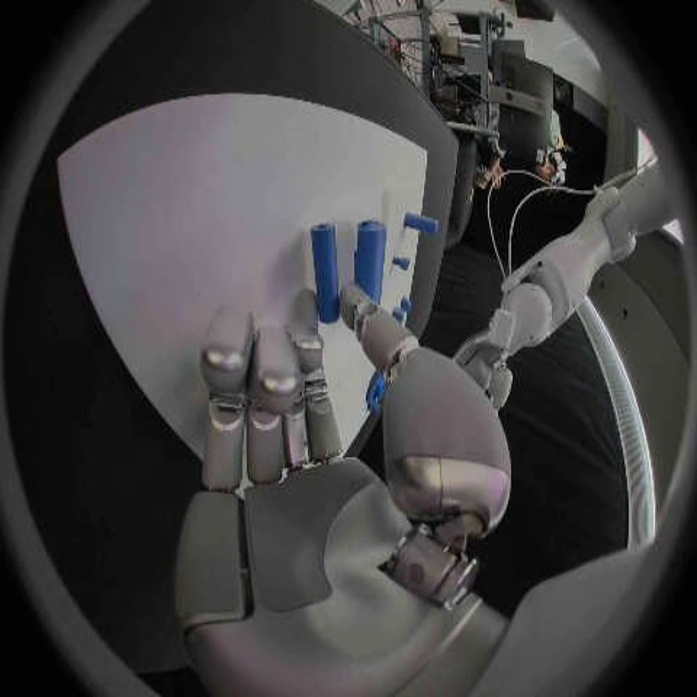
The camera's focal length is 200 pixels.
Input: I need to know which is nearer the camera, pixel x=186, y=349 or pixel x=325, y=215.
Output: pixel x=186, y=349
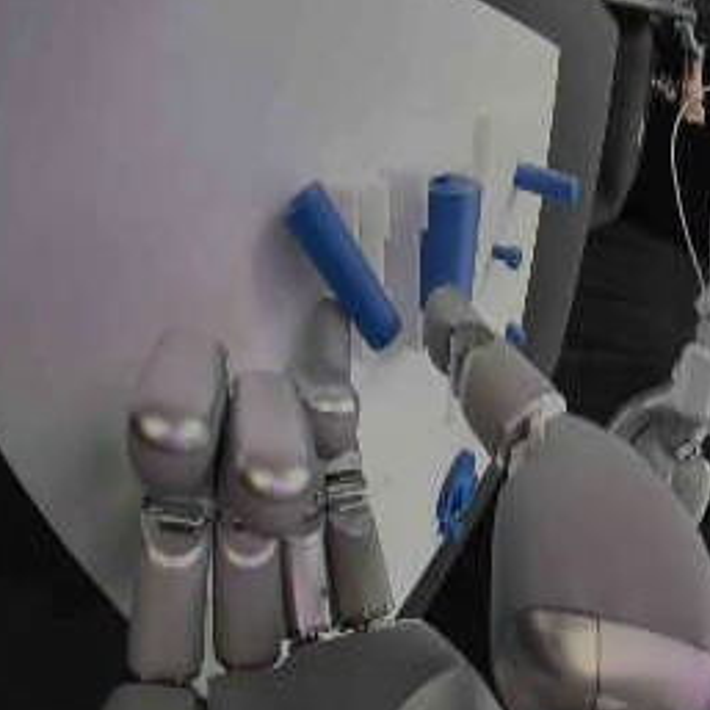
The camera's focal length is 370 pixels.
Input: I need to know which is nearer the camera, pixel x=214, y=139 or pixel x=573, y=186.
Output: pixel x=214, y=139
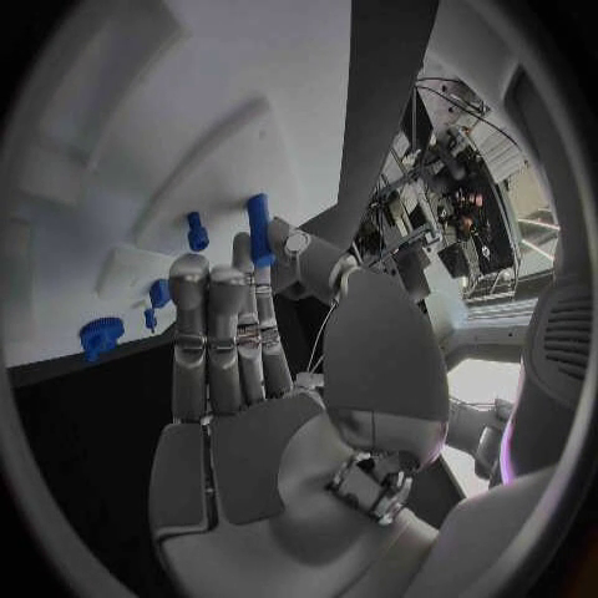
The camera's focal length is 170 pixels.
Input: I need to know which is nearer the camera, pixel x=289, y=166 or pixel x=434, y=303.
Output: pixel x=289, y=166
